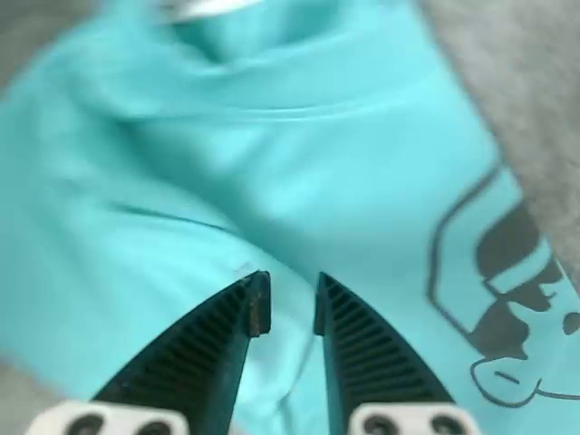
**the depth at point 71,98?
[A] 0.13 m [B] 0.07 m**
A

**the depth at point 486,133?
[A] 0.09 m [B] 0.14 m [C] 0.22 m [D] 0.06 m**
B

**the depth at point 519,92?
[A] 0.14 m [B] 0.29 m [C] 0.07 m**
A

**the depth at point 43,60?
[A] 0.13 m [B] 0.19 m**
A

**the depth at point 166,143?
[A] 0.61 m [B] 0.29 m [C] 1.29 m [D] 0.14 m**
D

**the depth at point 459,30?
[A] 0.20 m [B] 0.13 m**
B

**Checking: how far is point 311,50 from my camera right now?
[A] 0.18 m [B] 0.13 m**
B

